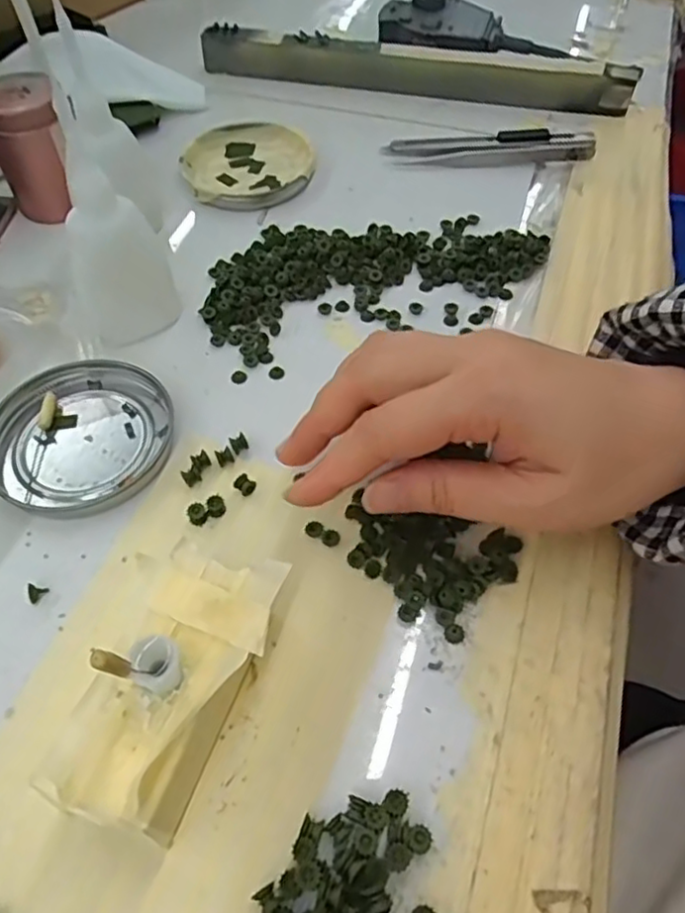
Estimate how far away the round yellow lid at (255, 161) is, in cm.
40.6
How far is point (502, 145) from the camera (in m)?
0.409
